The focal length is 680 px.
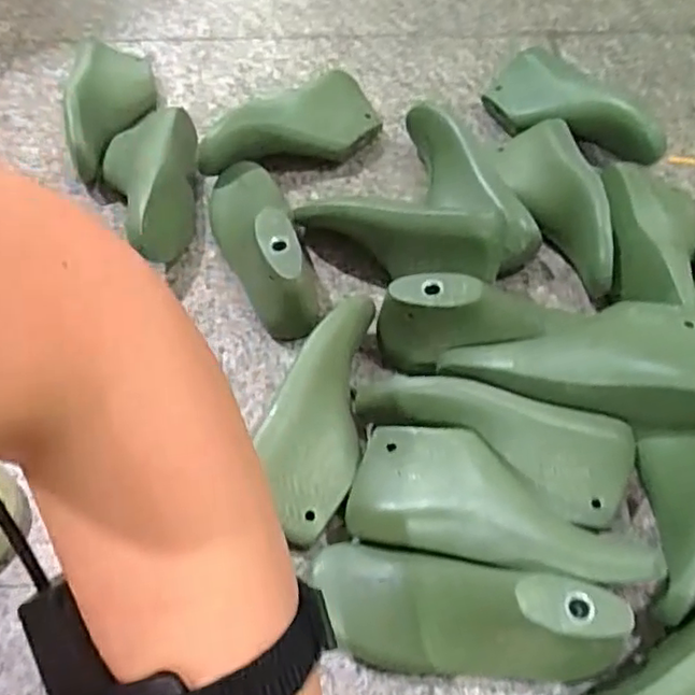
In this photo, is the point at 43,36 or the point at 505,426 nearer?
the point at 505,426

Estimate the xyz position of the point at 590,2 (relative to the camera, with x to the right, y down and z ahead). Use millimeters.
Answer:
(296, -421, 834)

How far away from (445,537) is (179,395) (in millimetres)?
278

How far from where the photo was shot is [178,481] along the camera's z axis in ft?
0.602

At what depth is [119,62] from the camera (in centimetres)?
70.5

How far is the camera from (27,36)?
31.55 inches

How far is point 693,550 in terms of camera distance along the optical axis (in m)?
0.402

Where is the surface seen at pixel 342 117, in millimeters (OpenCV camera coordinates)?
(-5, -217, 646)

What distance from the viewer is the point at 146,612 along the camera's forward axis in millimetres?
193

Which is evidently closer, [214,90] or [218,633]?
[218,633]

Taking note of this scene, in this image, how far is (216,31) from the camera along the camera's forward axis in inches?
30.74

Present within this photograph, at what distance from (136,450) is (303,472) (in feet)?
0.922

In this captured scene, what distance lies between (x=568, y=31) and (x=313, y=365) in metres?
0.574

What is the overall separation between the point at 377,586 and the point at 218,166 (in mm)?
390

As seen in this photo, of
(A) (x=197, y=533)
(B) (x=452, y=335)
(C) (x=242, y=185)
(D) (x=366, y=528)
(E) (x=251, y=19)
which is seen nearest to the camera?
(A) (x=197, y=533)

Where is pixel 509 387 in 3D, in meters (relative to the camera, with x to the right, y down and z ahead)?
(0.110, 0.027, 0.464)

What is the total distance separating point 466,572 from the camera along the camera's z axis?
40.4 cm

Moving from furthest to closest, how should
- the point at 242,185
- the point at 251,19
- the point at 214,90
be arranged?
the point at 251,19 > the point at 214,90 > the point at 242,185

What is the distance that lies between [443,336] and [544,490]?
133 mm

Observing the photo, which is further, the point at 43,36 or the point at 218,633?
the point at 43,36

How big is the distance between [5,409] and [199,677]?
9.9cm

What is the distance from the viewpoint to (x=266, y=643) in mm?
206

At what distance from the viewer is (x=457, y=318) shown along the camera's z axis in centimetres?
50.2
